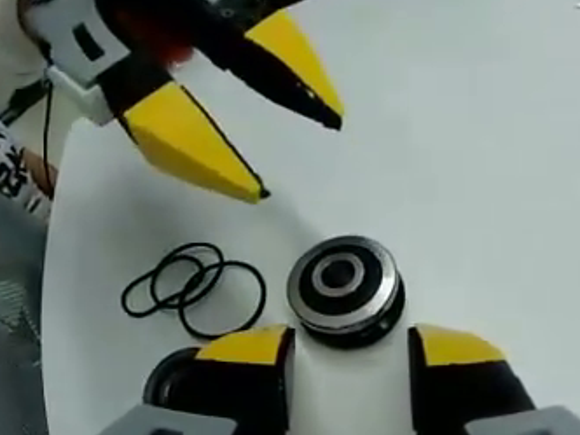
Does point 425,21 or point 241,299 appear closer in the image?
point 241,299

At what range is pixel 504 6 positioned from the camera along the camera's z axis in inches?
12.41

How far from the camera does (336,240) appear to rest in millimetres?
146

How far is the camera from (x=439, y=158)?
0.185m

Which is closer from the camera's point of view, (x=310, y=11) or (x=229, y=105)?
(x=229, y=105)

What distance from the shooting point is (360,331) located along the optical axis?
12.2 cm

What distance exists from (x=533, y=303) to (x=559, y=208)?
0.167 feet

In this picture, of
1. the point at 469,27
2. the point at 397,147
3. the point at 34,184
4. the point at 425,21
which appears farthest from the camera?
the point at 34,184

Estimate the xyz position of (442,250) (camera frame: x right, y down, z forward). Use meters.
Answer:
(0.063, 0.015, 0.146)

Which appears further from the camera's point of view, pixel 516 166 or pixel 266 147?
pixel 266 147

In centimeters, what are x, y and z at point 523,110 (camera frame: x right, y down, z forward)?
(14.1, -6.1, 18.5)

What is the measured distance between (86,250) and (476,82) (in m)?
0.302

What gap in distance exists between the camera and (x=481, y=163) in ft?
0.559

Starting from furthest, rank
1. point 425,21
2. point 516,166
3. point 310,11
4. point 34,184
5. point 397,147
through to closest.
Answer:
point 34,184 > point 310,11 > point 425,21 > point 397,147 > point 516,166

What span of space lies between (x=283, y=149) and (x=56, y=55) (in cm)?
15.8

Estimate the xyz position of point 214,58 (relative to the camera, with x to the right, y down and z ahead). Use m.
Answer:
(-0.032, -0.062, 0.136)

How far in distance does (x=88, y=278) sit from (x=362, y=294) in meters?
0.181

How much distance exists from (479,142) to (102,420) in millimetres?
241

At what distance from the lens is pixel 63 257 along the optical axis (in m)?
0.243

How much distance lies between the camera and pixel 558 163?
14.9 centimetres

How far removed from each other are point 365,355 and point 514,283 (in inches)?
2.44

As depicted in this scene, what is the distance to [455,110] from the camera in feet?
0.686

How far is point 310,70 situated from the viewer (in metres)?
0.119
